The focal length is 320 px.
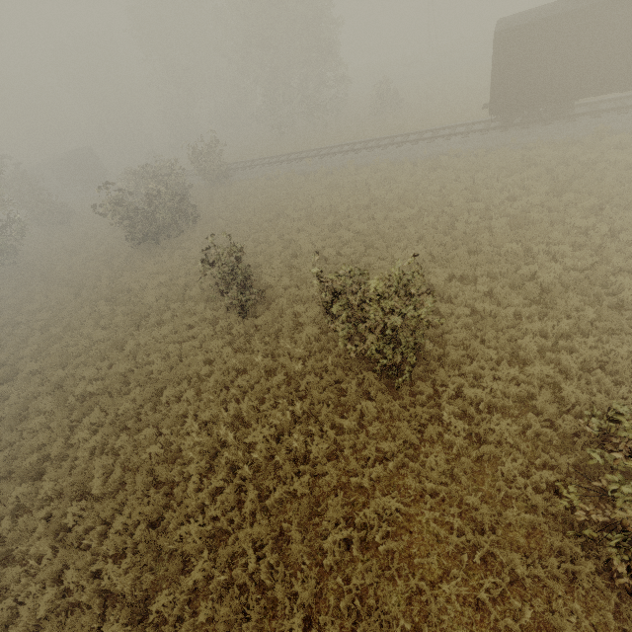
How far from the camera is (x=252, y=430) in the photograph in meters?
9.43

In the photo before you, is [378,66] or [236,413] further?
[378,66]

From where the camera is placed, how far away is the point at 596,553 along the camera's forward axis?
5.49m

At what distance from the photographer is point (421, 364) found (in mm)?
9352

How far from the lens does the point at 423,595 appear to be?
568 cm

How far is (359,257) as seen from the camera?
14.5 meters

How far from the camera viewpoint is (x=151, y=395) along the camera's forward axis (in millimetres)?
11711

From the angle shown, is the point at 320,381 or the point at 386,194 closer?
the point at 320,381

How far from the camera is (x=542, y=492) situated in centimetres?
654

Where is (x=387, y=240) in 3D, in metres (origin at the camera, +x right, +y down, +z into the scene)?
(3.30, -3.49, 14.59)

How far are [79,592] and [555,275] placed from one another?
1552 cm

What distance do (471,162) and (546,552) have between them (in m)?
18.0

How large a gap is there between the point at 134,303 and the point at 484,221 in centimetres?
1768

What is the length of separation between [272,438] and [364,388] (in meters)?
2.99

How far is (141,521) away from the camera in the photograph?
26.6ft

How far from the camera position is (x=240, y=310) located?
45.9 ft

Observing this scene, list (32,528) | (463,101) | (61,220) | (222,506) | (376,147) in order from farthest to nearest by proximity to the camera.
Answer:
(61,220) → (463,101) → (376,147) → (32,528) → (222,506)

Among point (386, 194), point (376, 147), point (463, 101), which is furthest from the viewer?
point (463, 101)

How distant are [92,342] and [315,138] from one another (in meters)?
26.1

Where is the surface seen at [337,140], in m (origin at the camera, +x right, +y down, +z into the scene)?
(1.93, -15.96, 28.78)

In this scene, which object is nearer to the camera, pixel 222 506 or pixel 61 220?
pixel 222 506
